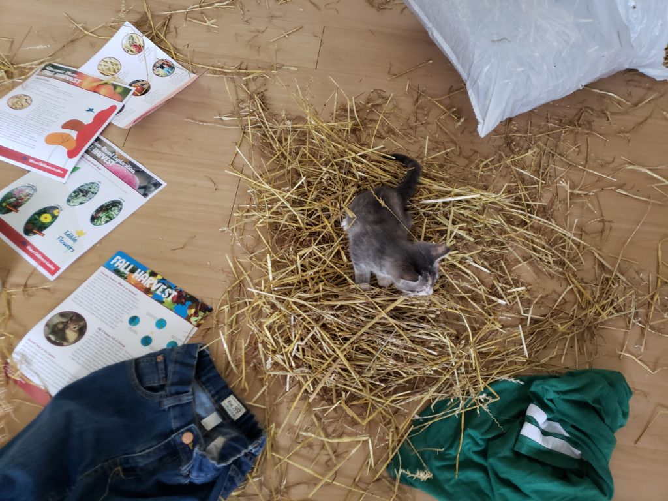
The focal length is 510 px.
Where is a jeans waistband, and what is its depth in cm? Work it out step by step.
Location: (182, 381)
Edge pixels: (145, 355), (263, 434)
Size in pixels = sqrt((263 - 145)^2 + (434 - 355)^2) = 142 px
Actual size: about 24.4 cm
Depth = focal length * actual size / size in pixels = 510 * 24.4 / 142 = 87.6 cm
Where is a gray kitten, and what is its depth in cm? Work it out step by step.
Location: (391, 239)
Edge pixels: (389, 156), (402, 290)
Size in pixels = sqrt((402 - 389)^2 + (290 - 156)^2) = 135 px
Actual size: about 24.8 cm
Depth = focal length * actual size / size in pixels = 510 * 24.8 / 135 = 93.7 cm
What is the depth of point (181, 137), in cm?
111.1
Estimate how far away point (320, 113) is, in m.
1.14
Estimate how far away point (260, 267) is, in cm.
100.8
